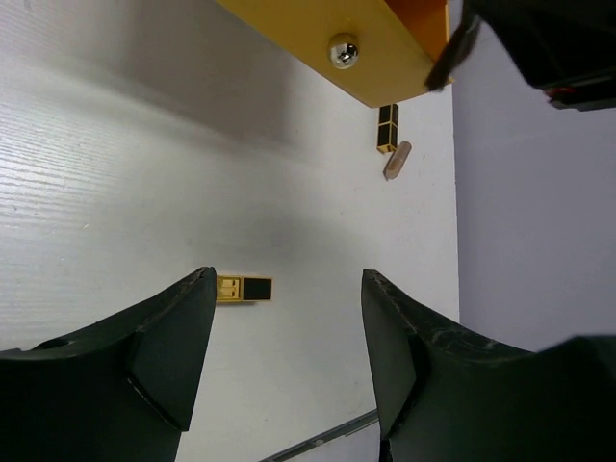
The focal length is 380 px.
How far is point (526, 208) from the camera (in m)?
0.765
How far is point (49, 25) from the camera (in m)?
0.246
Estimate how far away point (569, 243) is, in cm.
71.3
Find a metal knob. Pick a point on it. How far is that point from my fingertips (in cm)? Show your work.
Where the fingertips would meet: at (287, 277), depth ≈ 14.9 cm
Metal knob: at (343, 45), depth ≈ 25.3 cm
Forward = object depth - fingertip depth = 25.3 - 14.9 = 10.4 cm
Right of the fingertips ≈ 3.4 cm
Down from the fingertips ≈ -14.4 cm
Distance = √(forward² + right² + down²) = √(10.4² + 3.4² + (-14.4)²) = 18.1 cm
